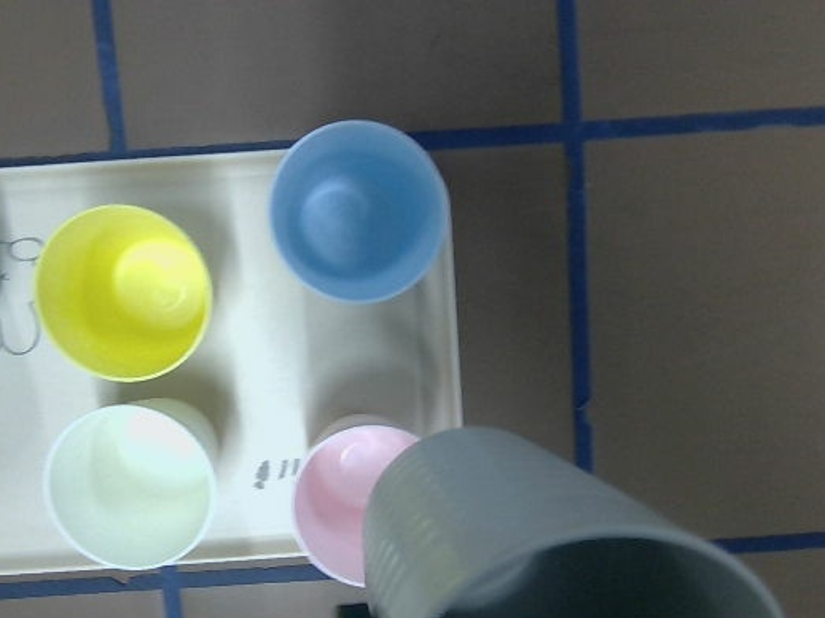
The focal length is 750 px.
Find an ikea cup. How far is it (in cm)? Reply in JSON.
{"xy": [359, 203], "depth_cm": 36.5}
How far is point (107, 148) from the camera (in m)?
0.38
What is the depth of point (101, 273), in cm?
36.4
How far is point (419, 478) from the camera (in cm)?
18.6
